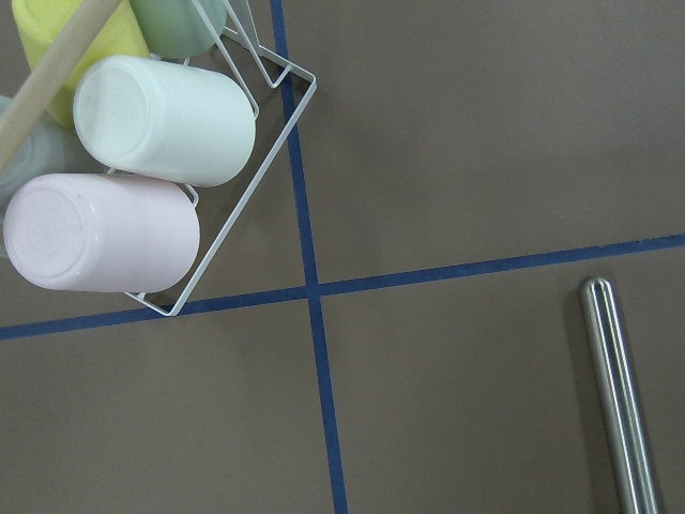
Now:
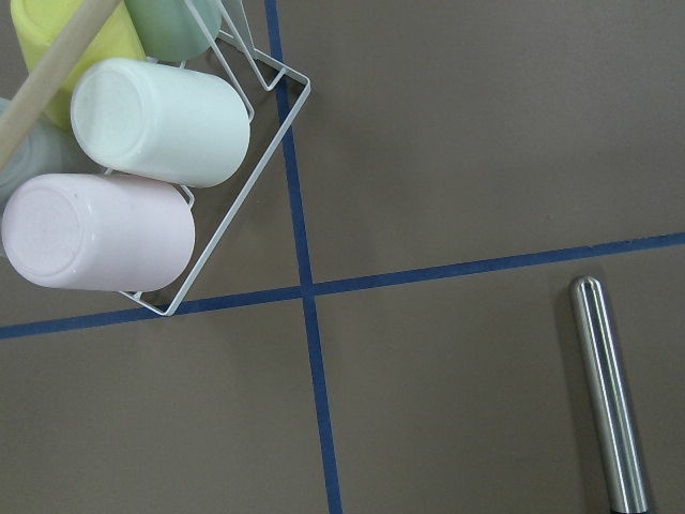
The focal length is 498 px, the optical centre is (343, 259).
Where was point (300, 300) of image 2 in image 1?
[305, 300]
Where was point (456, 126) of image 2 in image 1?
[464, 124]
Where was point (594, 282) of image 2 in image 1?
[604, 282]
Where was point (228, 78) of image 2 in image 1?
[233, 75]
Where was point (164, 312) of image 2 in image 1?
[168, 312]
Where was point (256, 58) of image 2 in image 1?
[261, 55]
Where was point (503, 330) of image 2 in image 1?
[511, 331]
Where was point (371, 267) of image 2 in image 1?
[378, 267]
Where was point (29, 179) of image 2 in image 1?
[31, 179]
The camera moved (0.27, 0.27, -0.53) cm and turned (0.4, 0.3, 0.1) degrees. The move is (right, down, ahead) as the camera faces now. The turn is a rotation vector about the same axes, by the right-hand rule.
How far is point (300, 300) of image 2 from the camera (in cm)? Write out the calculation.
In image 1: (305, 300)
Lens distortion: small
Corrected for the turn = (305, 300) rotated by (-0.4, -0.3, -0.1) degrees = (302, 304)
Disparity in y = 304 − 300 = 4 px, too small to triangulate
Depth by eye ≈ 40.2 cm
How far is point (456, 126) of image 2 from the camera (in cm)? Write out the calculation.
In image 1: (464, 124)
Lens distortion: small
Corrected for the turn = (464, 124) rotated by (-0.4, -0.3, -0.1) degrees = (461, 128)
Disparity in x = 461 − 456 = 5 px, too small to triangulate
Depth by eye ≈ 42.3 cm
